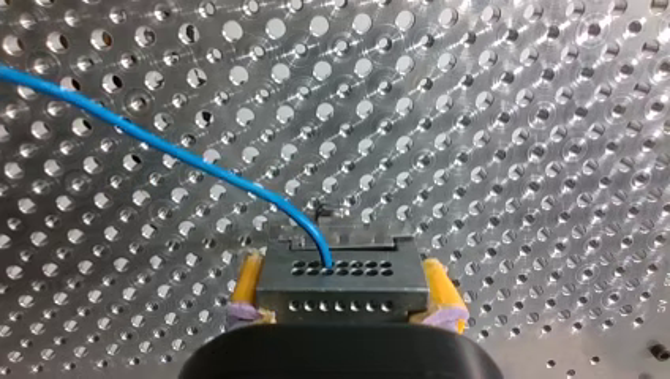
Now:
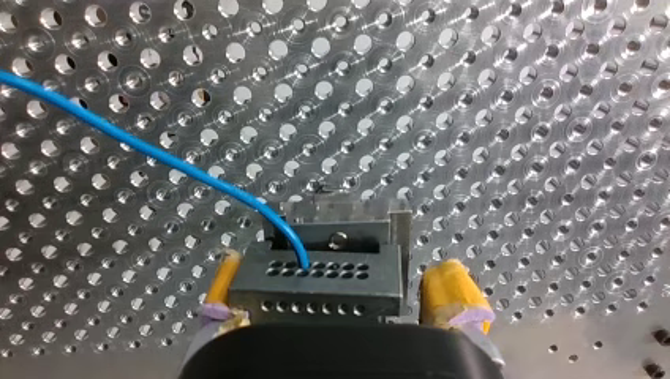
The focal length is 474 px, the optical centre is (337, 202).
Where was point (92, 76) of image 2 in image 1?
[97, 98]
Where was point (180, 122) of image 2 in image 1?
[184, 142]
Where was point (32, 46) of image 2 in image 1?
[38, 68]
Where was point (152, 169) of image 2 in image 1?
[154, 188]
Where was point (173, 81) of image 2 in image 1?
[176, 103]
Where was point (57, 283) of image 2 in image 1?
[57, 300]
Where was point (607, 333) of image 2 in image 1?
[604, 349]
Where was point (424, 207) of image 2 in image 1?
[423, 225]
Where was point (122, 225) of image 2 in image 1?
[124, 243]
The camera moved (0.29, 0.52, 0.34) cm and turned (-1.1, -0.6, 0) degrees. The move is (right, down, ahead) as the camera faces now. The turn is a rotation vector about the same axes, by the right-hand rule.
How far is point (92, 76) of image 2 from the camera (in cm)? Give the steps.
In image 1: (97, 98)
Lens distortion: small
Without the rotation = (97, 98) rotated by (1.1, 0.6, 0) degrees = (102, 89)
Shift in y = 89 - 76 = 13 px
Pixels from centre = 89 - 202 = -113 px
Depth = (focal length × move down - pixels from centre × move ahead) / shift = (474 × 0.52 - (-113) × 0.34) / 13 = (246.48 - (-38.42)) / 13 = 284.9 / 13 = 21.9 cm
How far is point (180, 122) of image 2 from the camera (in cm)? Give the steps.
In image 1: (184, 142)
Lens distortion: small
Without the rotation = (184, 142) rotated by (1.1, 0.6, 0) degrees = (189, 133)
Shift in y = 133 - 122 = 11 px
Pixels from centre = 133 - 202 = -69 px
Depth = (focal length × move down - pixels from centre × move ahead) / shift = (474 × 0.52 - (-69) × 0.34) / 11 = (246.48 - (-23.46)) / 11 = 269.94 / 11 = 24.5 cm
